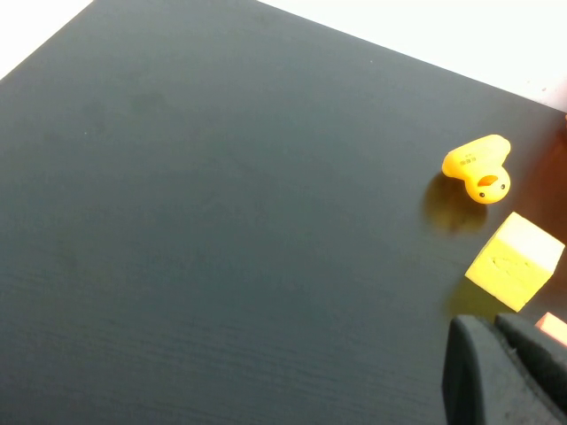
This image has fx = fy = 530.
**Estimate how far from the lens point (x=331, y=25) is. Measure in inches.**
22.1 inches

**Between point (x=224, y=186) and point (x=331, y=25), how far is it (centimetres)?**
31.0 centimetres

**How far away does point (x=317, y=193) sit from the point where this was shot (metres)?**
0.351 metres

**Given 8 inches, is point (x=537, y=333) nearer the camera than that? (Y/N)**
Y

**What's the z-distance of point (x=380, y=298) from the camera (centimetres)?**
29.8 centimetres

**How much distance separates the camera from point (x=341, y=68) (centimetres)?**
50.2 centimetres

